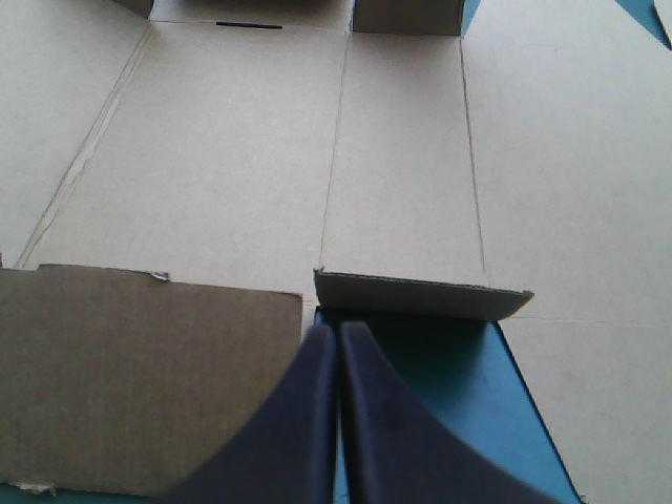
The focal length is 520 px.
Tell me the distance between the camera and the spot at 261,180.
=> 14.1 inches.
In this picture, how far from the camera is the spot at 281,434?
=> 2.9 inches.
Which of these is closer to the viewer: the spot at 397,477 or the spot at 613,134?
=> The spot at 397,477.
In this picture, how far from the camera is the spot at 261,34?
=> 17.9 inches.
What is the distance between the camera and the spot at 670,312?
=> 12.1 inches.
